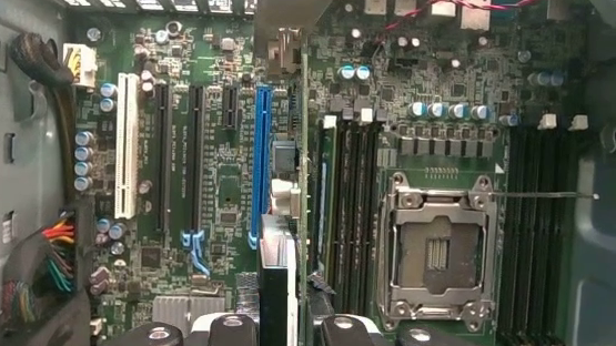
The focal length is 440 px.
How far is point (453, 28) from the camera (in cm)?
27.1
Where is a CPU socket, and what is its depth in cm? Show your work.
Pixel: (436, 235)
Edges: (434, 319), (439, 189)
Span in pixels = √((439 − 434)² + (319 − 189)²) = 130 px
Physical span ≈ 8.4 cm
Distance from the camera = focal length × physical span / span in pixels = 440 × 8.4 / 130 = 28.4 cm
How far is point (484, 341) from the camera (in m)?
0.284
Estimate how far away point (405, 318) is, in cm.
27.9
